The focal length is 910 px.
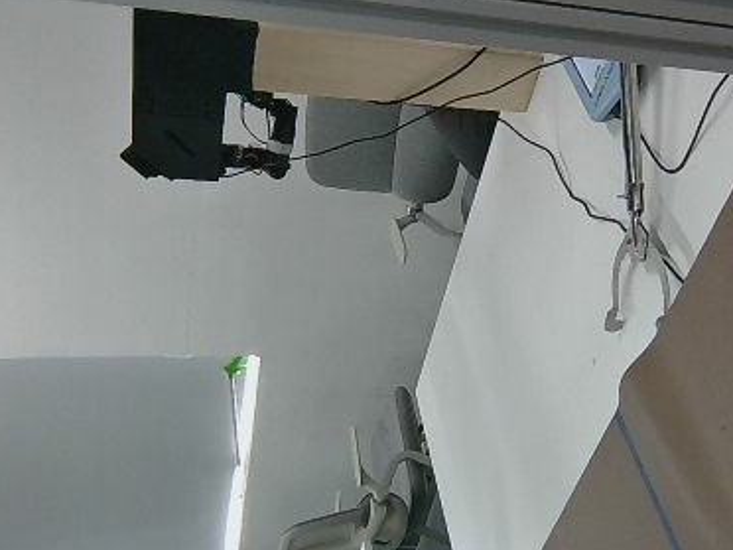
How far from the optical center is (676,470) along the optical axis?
28.52 inches

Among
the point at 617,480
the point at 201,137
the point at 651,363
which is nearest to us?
the point at 651,363

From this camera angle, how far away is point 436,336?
5.644 ft

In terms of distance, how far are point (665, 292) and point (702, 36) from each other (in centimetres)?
44.1

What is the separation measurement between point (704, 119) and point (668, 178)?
0.081 m

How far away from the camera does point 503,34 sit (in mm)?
508

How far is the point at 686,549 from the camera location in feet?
2.329

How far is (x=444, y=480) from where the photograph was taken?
165.8 centimetres

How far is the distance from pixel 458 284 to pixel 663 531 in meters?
0.891

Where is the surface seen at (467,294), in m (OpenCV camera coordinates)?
(0.174, 0.034, 1.548)

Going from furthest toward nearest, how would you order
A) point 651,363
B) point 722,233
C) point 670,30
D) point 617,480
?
point 617,480
point 651,363
point 722,233
point 670,30

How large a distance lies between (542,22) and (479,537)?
1116 millimetres

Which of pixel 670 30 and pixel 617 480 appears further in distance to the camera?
pixel 617 480

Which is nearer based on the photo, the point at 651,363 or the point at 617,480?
the point at 651,363

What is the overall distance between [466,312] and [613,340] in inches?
20.72

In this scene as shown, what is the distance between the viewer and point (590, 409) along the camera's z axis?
1.098m

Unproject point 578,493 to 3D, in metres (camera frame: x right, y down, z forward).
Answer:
(0.212, 0.219, 0.898)

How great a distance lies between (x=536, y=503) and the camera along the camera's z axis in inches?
49.21

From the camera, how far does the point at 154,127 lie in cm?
126.9

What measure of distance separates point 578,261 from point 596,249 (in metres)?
0.046

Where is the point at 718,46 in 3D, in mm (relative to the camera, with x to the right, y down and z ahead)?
(213, -139, 535)

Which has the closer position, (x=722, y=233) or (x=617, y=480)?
(x=722, y=233)

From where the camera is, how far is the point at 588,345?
110.7cm
